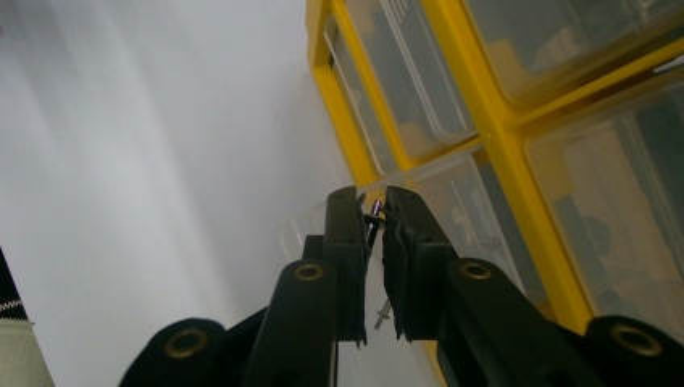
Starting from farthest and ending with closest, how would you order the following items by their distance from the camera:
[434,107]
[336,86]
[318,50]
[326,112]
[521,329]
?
[326,112] > [336,86] > [318,50] > [434,107] > [521,329]

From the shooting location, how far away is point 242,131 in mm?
321

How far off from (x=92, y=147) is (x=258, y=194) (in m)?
0.15

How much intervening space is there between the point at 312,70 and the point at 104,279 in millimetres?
253

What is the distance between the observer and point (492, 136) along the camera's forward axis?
12.3cm

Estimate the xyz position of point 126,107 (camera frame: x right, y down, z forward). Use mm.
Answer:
(-190, -76, 309)

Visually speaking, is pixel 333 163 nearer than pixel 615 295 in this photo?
No

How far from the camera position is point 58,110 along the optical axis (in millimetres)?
301

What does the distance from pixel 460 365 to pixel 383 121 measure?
0.17m

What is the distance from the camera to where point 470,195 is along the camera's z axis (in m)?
0.15

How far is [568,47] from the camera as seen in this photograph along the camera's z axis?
0.321 feet

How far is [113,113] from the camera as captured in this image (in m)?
0.31

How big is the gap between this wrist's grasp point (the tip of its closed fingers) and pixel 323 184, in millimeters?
215

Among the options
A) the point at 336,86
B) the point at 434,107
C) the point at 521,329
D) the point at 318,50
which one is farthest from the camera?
the point at 336,86

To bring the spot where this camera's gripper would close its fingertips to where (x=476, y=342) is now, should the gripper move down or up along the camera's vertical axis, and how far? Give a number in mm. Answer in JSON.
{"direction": "down", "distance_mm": 19}

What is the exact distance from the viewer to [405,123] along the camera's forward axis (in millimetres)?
200

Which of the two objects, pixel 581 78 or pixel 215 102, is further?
pixel 215 102

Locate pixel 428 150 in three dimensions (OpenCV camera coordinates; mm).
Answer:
(47, -23, 190)

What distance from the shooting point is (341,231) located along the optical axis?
0.09 meters

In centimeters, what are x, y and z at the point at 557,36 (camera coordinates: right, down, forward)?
(6.2, -4.5, 9.9)

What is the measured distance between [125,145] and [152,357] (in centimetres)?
30.5

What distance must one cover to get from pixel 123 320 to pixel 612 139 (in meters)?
0.35

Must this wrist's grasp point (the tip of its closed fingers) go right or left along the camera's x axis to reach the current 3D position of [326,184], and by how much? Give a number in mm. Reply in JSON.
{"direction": "left", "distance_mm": 23}

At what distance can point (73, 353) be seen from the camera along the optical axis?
285 millimetres

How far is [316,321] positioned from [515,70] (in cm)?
10.1

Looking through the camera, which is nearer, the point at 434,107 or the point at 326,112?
the point at 434,107

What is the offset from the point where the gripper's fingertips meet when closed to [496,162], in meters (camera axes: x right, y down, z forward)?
(0.047, -0.018, 0.013)
